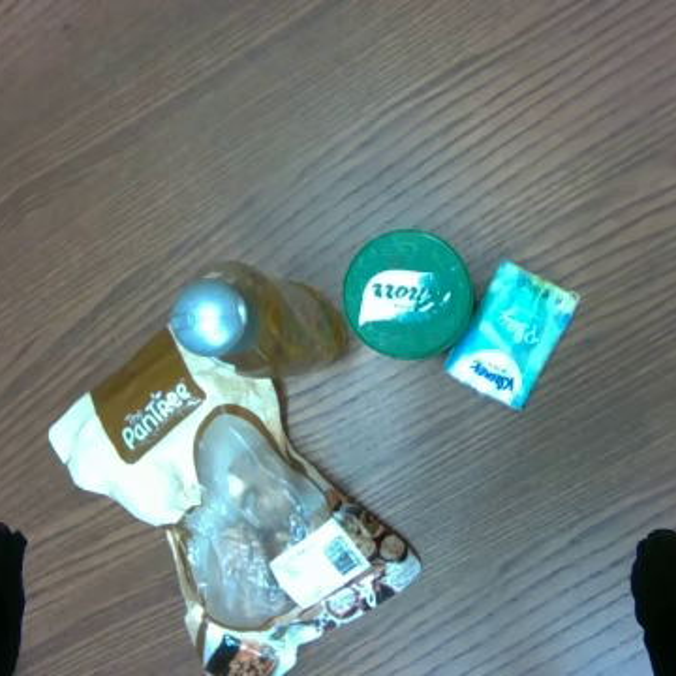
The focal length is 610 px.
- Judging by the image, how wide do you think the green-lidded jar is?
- I'd estimate 6.3 cm.
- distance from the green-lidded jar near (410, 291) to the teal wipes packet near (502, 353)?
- Just about 8.5 cm.
